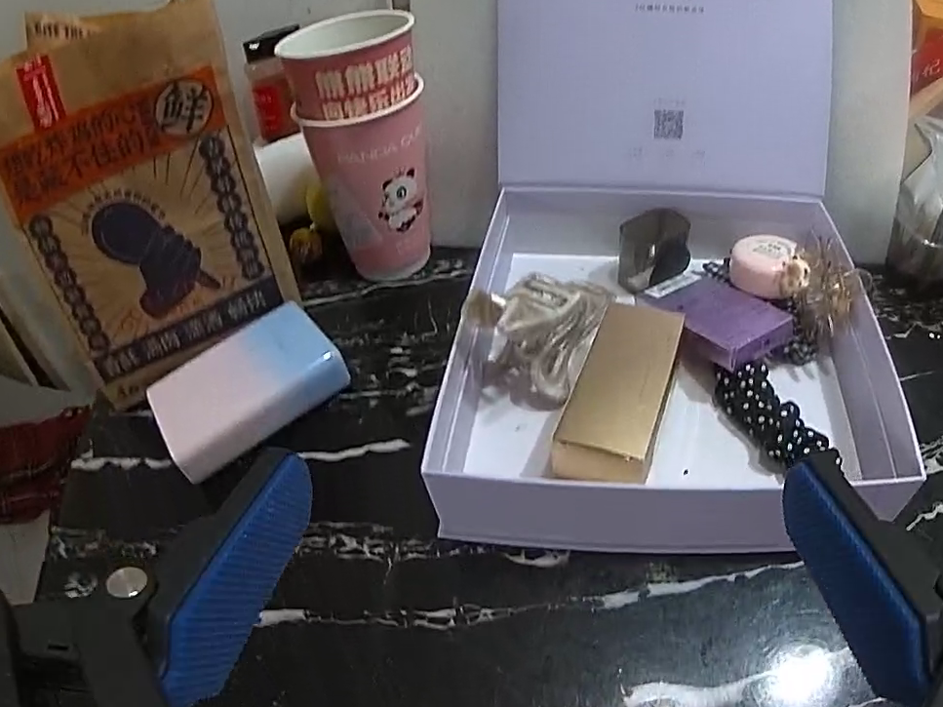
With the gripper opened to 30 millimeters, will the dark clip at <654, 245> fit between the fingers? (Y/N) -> N
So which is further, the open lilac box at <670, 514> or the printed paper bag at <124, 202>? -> the printed paper bag
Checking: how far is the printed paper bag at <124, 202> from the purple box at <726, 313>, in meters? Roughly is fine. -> 0.35 meters
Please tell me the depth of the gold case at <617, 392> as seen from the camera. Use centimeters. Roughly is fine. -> 29 centimeters
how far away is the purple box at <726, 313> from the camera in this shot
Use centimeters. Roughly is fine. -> 33 centimeters
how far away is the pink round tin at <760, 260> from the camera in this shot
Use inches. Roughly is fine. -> 14 inches
